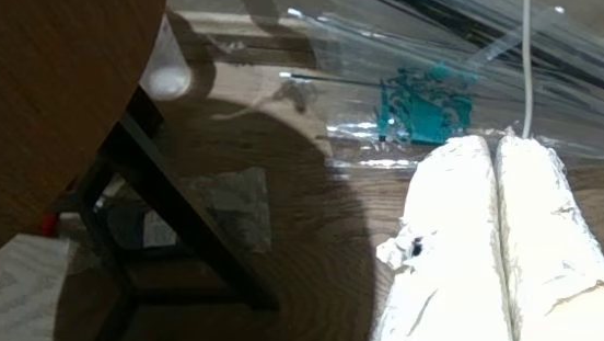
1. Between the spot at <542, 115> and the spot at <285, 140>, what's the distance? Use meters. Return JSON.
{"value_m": 0.314}
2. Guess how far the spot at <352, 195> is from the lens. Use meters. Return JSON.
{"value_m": 0.822}
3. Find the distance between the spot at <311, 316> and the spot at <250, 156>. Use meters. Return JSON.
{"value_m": 0.213}
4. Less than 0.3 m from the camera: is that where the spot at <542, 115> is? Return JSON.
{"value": false}
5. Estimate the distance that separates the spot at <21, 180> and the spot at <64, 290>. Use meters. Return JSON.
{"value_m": 0.532}
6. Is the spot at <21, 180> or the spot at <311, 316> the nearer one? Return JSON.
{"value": "spot at <21, 180>"}
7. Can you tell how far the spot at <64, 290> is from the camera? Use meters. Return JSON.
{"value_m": 0.836}
